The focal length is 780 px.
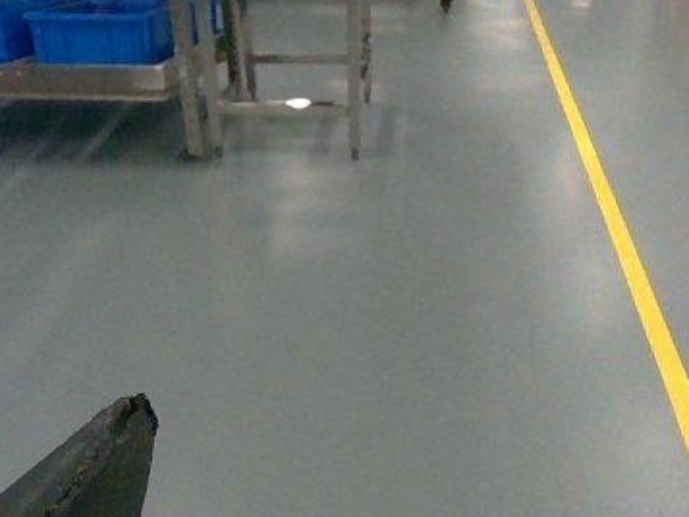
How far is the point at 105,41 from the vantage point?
93.84 inches

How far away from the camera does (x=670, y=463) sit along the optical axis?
143.9 centimetres

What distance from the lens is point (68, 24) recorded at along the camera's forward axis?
2372 mm

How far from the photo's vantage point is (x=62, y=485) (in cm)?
8.2

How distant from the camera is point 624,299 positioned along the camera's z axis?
1904 mm

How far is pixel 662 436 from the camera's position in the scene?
59.05 inches

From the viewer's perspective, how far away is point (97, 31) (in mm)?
2370

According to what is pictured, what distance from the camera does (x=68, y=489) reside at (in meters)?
0.081
